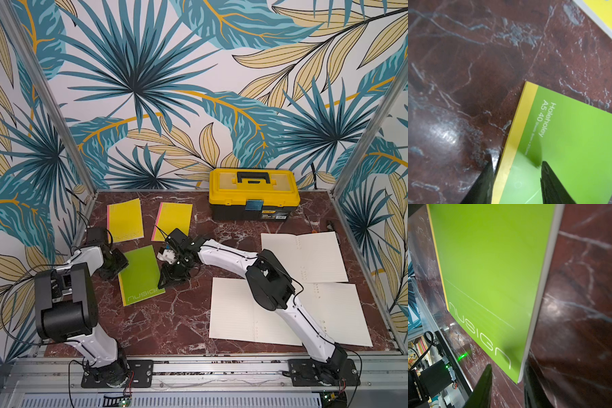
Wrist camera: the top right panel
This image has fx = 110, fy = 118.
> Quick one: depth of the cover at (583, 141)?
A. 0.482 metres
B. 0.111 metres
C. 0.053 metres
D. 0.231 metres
B.
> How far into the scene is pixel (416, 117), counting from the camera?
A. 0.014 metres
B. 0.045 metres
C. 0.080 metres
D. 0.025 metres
C.
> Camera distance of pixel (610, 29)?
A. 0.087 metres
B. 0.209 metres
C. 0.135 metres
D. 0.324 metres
A.
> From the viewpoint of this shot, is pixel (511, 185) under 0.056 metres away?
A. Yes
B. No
B.
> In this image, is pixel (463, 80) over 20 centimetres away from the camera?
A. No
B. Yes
A.
